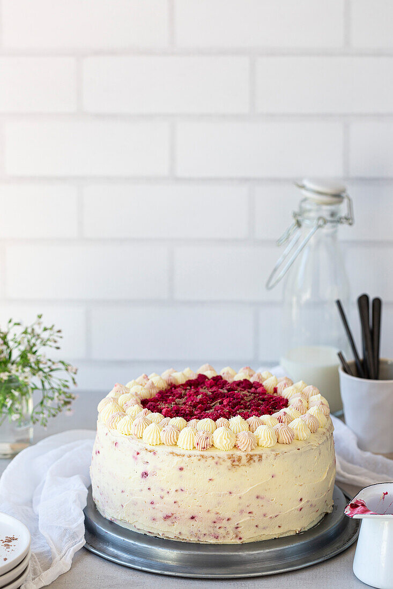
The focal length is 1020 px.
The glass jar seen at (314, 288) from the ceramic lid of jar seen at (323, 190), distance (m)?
Approx. 0.128 meters
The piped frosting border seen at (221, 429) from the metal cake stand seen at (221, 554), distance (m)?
Approx. 0.110 meters
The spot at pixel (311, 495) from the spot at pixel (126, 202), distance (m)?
Approx. 0.538 meters
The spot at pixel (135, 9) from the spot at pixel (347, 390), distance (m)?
Approx. 0.552 meters
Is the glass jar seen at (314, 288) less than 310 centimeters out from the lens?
Yes
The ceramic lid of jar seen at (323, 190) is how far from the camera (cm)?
Approx. 118.7 centimeters
